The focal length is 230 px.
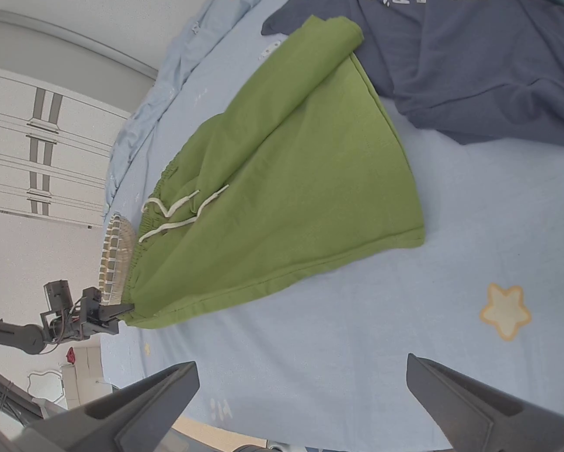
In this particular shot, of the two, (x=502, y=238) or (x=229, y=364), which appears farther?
(x=229, y=364)

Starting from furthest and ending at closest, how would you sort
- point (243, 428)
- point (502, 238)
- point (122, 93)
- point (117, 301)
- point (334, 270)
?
point (122, 93) > point (117, 301) > point (243, 428) > point (334, 270) > point (502, 238)

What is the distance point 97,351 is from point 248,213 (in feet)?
11.452

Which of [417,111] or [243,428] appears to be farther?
[243,428]

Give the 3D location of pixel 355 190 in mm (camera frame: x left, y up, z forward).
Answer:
(-61, 30, 182)

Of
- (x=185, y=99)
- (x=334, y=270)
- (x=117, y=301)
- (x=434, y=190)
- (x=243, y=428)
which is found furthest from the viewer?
(x=185, y=99)

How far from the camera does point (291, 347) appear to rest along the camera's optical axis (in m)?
0.197

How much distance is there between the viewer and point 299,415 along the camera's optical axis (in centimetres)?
17.2

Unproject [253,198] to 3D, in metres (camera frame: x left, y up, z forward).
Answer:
(0.033, 0.031, 0.257)

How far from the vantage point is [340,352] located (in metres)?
0.165

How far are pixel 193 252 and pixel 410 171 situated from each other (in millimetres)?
261

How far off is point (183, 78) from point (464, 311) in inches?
34.10

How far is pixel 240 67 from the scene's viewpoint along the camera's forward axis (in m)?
0.411

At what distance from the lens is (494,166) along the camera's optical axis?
12.1 centimetres

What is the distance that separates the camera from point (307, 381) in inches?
6.98

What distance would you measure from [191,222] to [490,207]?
34.9 cm

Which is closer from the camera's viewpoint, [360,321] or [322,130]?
[360,321]

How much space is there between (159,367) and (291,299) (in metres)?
0.379

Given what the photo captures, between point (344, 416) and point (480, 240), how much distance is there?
177 millimetres

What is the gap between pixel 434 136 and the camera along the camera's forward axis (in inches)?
6.11

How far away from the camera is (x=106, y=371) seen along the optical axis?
76.9 cm

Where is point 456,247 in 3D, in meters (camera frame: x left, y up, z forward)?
(-0.121, -0.012, 0.130)

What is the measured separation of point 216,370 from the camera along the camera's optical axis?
260 millimetres
